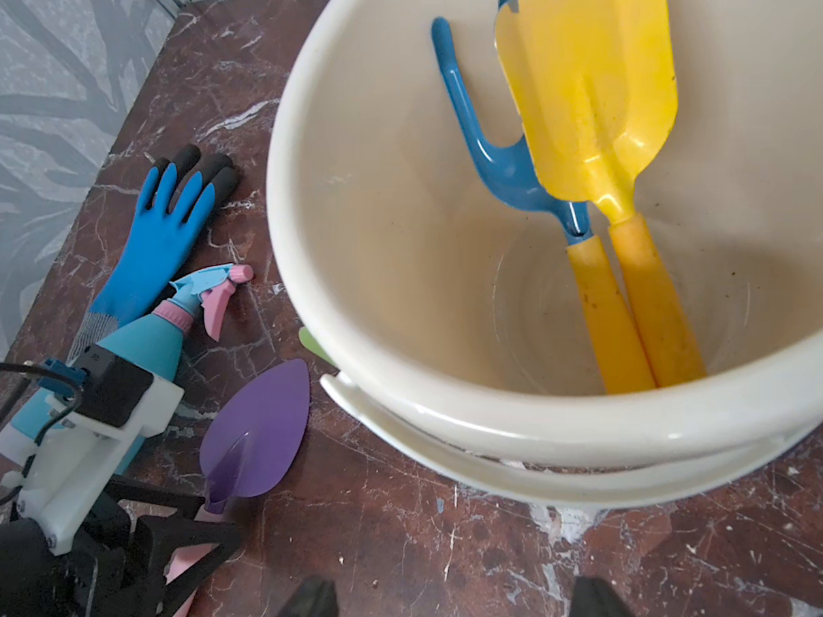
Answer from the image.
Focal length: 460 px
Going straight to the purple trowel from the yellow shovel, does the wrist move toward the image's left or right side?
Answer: left
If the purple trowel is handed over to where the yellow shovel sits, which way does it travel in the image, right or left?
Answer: right
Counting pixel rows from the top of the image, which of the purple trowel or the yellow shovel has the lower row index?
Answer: the yellow shovel
